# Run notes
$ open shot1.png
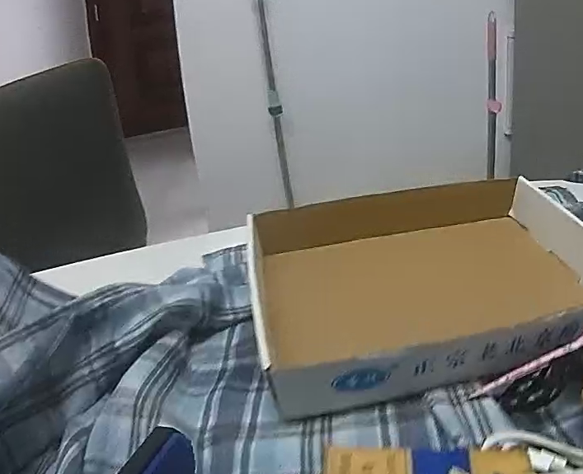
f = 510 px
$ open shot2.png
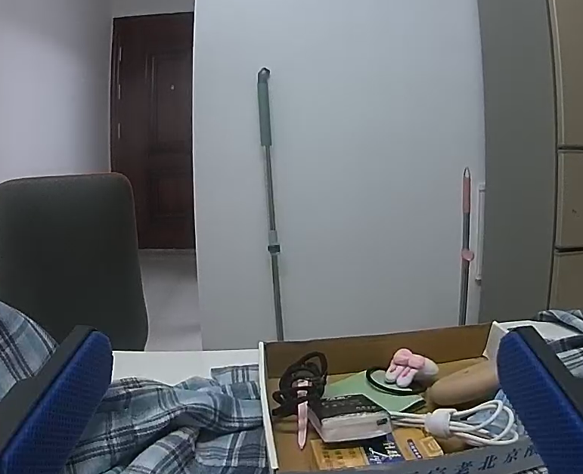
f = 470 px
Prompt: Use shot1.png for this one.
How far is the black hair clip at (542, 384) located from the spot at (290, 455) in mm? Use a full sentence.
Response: A string stretched from the black hair clip at (542, 384) to the spot at (290, 455) would measure 139mm.

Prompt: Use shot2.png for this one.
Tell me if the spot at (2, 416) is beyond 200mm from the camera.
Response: No.

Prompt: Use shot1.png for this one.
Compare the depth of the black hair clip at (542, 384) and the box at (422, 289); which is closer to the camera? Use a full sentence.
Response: Weighing the black hair clip at (542, 384) against the box at (422, 289) for camera distance, the nearer is the black hair clip.

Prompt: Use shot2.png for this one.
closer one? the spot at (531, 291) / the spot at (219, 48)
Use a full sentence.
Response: Comparing the spot at (531, 291) and the spot at (219, 48), the smaller distance from the camera belongs to the spot at (531, 291).

